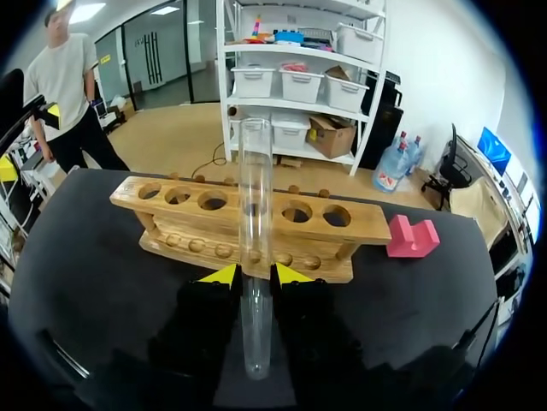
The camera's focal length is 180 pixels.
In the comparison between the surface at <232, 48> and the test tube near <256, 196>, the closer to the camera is the test tube near <256, 196>.
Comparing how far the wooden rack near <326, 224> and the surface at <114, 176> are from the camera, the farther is the surface at <114, 176>.
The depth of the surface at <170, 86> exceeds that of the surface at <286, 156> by 1.08 meters.
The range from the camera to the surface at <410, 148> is 1.35 meters.
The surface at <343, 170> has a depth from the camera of 1.54 meters.
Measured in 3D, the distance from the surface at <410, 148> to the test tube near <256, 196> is 2.06 meters.
